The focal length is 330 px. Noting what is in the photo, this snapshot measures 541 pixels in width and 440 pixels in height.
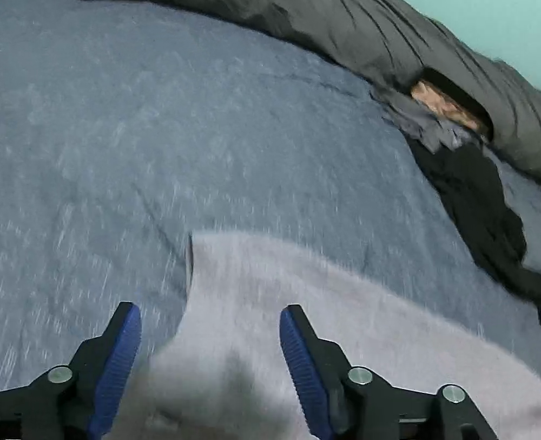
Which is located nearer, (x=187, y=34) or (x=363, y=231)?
(x=363, y=231)

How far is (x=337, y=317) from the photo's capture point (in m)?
0.32

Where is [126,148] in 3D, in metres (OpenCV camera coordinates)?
(-0.161, -0.082, 0.346)

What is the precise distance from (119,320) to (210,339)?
0.18 m

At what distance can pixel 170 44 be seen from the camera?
512 mm

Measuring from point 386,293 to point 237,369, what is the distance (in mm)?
203

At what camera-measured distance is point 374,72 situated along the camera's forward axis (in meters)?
0.69

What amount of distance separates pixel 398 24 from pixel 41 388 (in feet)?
2.99

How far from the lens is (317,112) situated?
0.54 metres

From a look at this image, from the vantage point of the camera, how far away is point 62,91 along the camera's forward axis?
0.36 m

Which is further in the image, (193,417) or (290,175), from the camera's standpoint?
(290,175)

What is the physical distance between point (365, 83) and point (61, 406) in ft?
2.50

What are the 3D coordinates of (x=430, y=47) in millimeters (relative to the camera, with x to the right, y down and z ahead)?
(428, -426, 699)

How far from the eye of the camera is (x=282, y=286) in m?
0.32

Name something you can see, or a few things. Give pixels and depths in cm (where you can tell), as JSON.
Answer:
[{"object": "light grey garment", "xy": [344, 339]}, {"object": "blue-grey bed", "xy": [45, 155], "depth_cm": 29.8}]

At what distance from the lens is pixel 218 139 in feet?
1.34

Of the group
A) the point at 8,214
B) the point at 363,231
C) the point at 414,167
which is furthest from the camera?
the point at 414,167

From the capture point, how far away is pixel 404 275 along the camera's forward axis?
40.3 centimetres
